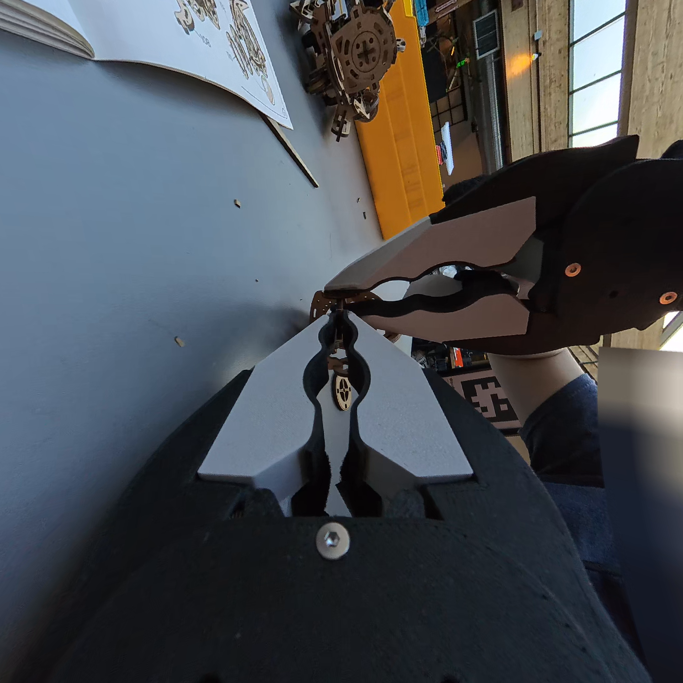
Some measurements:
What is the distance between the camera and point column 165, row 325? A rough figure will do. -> Approximately 4 inches.
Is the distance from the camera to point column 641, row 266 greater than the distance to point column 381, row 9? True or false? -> False.
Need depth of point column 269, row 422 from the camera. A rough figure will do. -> Point column 269, row 422 sits about 3 inches away.
